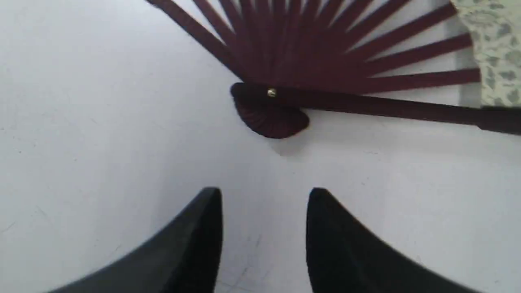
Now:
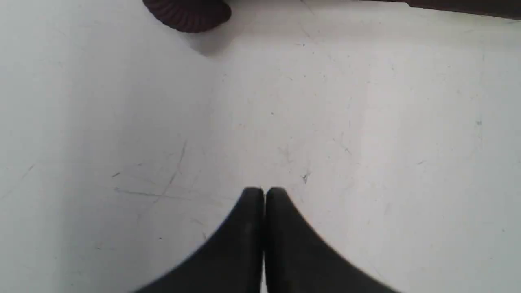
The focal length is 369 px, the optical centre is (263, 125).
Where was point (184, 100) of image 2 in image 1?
[262, 196]
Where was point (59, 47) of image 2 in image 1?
[160, 142]
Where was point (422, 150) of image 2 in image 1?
[497, 266]
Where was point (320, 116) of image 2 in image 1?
[391, 222]
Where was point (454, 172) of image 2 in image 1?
out of view
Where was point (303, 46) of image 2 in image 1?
[375, 154]
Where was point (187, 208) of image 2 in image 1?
out of view
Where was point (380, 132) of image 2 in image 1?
[453, 244]
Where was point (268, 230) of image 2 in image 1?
on the gripper
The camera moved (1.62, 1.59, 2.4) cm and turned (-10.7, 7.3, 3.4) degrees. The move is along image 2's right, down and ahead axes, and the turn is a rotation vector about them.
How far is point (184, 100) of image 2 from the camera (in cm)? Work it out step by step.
Same point in image 1: (262, 196)
Lens distortion: small
Corrected for the turn = (262, 196) rotated by (10.7, -7.3, -3.4) degrees = (217, 128)
Shift in x = 217 − 184 = 33 px
Pixels from centre = 217 − 263 = -46 px
Depth = (focal length × move right − pixels from centre × move ahead) ÷ shift = (369 × 1.62 − (-46) × 2.4) ÷ 33 = (597.78 − (-110.4)) ÷ 33 = 708.18 ÷ 33 = 21.5 cm
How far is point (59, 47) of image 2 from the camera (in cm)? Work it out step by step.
Same point in image 1: (160, 142)
Lens distortion: small
Corrected for the turn = (160, 142) rotated by (10.7, -7.3, -3.4) degrees = (105, 80)
Shift in x = 105 − 59 = 46 px
Pixels from centre = 105 − 263 = -158 px
Depth = (focal length × move right − pixels from centre × move ahead) ÷ shift = (369 × 1.62 − (-158) × 2.4) ÷ 46 = (597.78 − (-379.2)) ÷ 46 = 976.98 ÷ 46 = 21.2 cm
